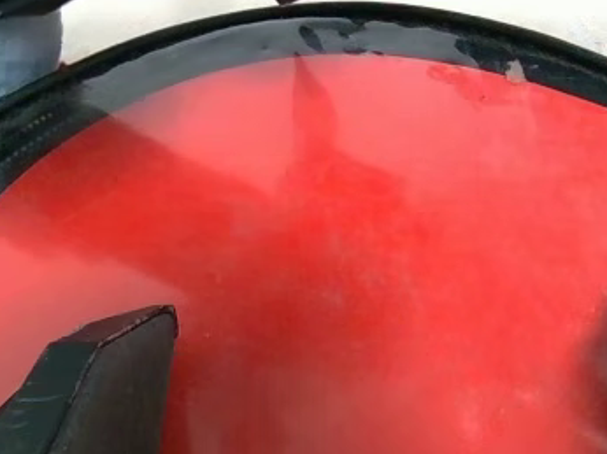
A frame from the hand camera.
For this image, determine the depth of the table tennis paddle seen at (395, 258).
I'd say 0.12 meters.

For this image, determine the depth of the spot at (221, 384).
I'd say 0.11 meters.

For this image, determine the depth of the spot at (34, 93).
I'd say 0.14 meters.

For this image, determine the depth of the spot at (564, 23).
I'd say 0.20 meters.

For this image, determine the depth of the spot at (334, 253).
I'd say 0.12 meters.

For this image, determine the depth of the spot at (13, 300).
I'd say 0.12 meters.

